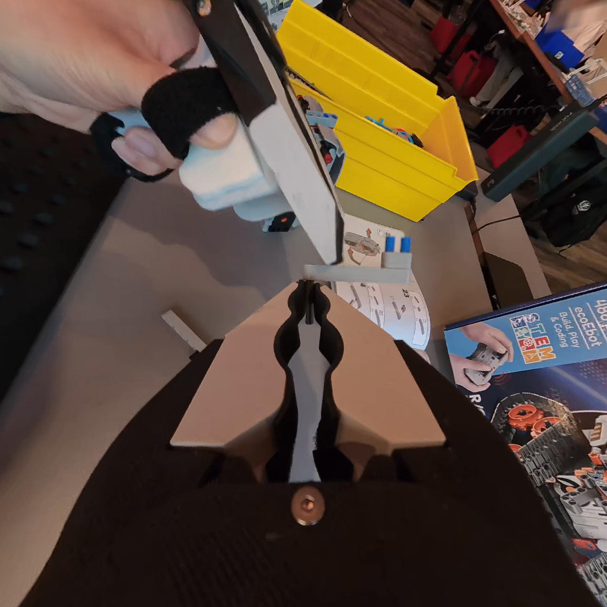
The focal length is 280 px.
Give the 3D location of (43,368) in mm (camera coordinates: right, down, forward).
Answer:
(-176, 44, 199)

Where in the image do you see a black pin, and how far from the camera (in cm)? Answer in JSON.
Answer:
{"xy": [308, 311], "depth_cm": 13.6}

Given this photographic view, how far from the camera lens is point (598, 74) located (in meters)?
1.710

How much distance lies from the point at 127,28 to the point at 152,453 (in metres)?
0.171

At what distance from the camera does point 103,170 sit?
0.862 feet

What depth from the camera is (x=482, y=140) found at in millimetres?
2662

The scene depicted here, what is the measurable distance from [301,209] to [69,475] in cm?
21.3

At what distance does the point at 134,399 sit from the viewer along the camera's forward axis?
21.0 centimetres

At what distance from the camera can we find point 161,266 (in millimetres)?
262

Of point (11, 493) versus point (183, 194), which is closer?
point (11, 493)

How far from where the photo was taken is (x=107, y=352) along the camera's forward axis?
0.710ft

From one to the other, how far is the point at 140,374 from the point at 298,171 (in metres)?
0.191

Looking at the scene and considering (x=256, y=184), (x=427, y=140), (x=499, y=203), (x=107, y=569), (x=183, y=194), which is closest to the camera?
(x=107, y=569)

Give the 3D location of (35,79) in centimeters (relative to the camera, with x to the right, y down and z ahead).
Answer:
(-11.2, -9.4, 12.4)

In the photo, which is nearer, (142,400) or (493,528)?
(493,528)

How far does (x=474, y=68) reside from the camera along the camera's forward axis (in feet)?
9.388

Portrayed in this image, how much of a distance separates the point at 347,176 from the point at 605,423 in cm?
36.3

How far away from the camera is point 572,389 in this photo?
0.231 metres
